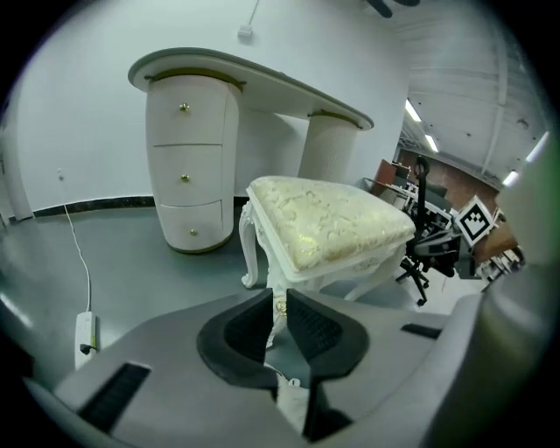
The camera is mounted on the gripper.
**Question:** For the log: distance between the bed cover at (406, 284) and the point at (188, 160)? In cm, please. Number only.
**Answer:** Not visible.

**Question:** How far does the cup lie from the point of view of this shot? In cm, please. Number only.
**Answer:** Can't see any cup.

